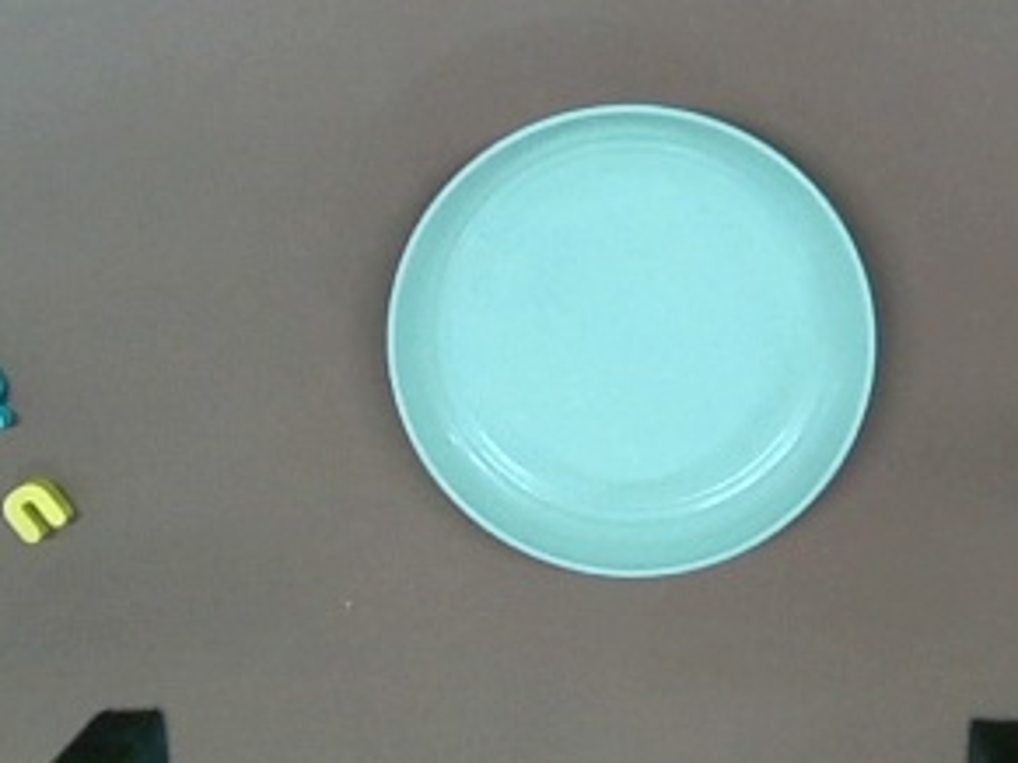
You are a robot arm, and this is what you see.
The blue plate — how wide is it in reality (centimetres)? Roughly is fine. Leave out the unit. 20
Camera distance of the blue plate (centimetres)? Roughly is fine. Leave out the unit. 57
